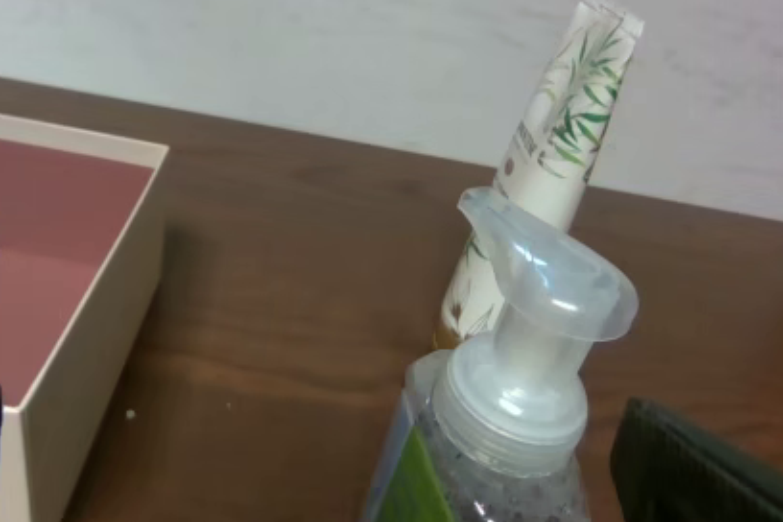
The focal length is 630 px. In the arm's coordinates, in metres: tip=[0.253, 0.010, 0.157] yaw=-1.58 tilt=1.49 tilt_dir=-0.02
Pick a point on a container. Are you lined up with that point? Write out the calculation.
Container: at (89, 361)
Going straight down, the gripper lands: below the picture
Error right in the picture ≈ -0.072 m
Error up in the picture ≈ 0.117 m
Picture right, in the arm's axes = (cos(yaw), sin(yaw)) = (cos(-1.58), sin(-1.58)) = (-0.009, -1.000)
Picture up, in the arm's axes = (-sin(yaw), cos(yaw)) = (1.000, -0.009)
Move = error right · picture right + error up · picture up = -0.072 · (-0.009, -1.000) + 0.117 · (1.000, -0.009) = (0.118, 0.071) m
New position = tip + move = (0.253, 0.010) + (0.118, 0.071) = (0.371, 0.081) m
Length of the move = √(0.118² + 0.071²) = 0.138 m
Lined up (within 0.02 m)? 0.138 ≥ 0.02, so no
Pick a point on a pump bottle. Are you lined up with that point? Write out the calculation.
Pump bottle: at (517, 421)
Going straight down, the gripper lands: below the picture
Error right in the picture ≈ 0.060 m
Error up in the picture ≈ 0.048 m
Picture right, in the arm's axes = (cos(yaw), sin(yaw)) = (cos(-1.58), sin(-1.58)) = (-0.009, -1.000)
Picture up, in the arm's axes = (-sin(yaw), cos(yaw)) = (1.000, -0.009)
Move = error right · picture right + error up · picture up = 0.060 · (-0.009, -1.000) + 0.048 · (1.000, -0.009) = (0.047, -0.060) m
New position = tip + move = (0.253, 0.010) + (0.047, -0.060) = (0.300, -0.050) m
Length of the move = √(0.047² + (-0.060)²) = 0.076 m
Lined up (within 0.02 m)? 0.076 ≥ 0.02, so no
